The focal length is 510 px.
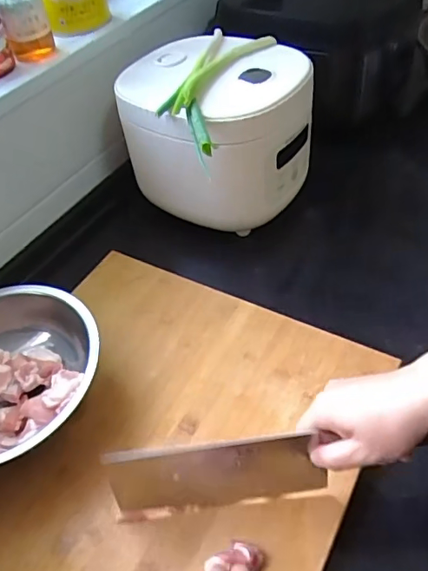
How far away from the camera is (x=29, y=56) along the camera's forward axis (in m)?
0.65

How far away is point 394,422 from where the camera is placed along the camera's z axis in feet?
1.21

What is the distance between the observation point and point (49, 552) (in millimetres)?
442

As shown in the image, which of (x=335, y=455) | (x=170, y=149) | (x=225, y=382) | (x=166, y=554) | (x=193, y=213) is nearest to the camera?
(x=335, y=455)

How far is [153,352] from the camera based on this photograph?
56.9 cm

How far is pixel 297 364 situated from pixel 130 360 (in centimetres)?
18.1

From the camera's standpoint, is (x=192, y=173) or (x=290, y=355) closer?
(x=290, y=355)

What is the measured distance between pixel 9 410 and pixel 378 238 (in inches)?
25.77

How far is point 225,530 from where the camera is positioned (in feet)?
1.45

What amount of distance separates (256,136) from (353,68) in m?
0.24

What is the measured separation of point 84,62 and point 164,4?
207 millimetres

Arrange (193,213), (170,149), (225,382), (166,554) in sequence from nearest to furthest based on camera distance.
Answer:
(166,554), (225,382), (170,149), (193,213)

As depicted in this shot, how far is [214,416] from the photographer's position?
51.0 cm

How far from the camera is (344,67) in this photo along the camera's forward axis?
690mm

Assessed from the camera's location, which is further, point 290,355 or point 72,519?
point 290,355

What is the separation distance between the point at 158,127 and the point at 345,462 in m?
0.41

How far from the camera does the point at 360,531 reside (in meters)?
0.58

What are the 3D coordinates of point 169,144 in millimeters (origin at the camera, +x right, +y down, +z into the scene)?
(-54, -171, 598)

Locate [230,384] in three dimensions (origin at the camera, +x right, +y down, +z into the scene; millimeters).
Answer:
(16, 100, 531)

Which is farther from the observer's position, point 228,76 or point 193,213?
point 193,213

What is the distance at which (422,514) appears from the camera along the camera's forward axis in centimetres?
57.3

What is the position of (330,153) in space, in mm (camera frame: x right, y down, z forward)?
(180, -208, 789)

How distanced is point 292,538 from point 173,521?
0.10m
